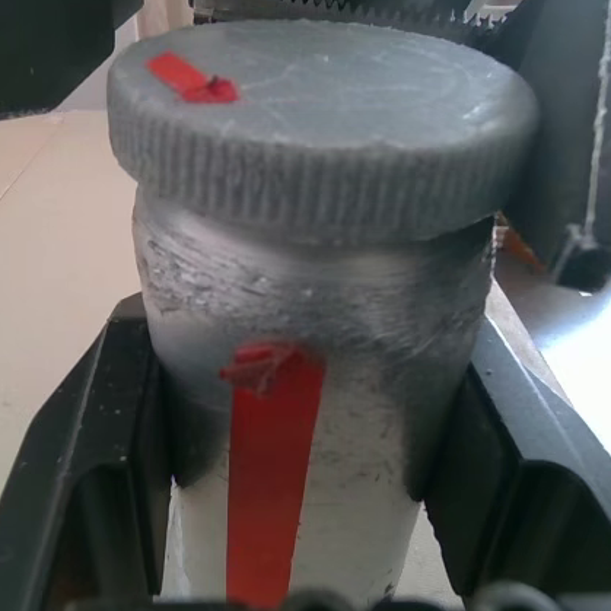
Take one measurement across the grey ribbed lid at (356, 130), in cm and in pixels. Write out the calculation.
Real size ≈ 4.2 cm
Edges: (110, 114), (529, 142)
Size in the image = sqrt((529 - 110)^2 + (142 - 114)^2) = 420 px
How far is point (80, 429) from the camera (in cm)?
6.2
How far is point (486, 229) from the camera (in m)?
0.060
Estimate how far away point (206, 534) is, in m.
0.082
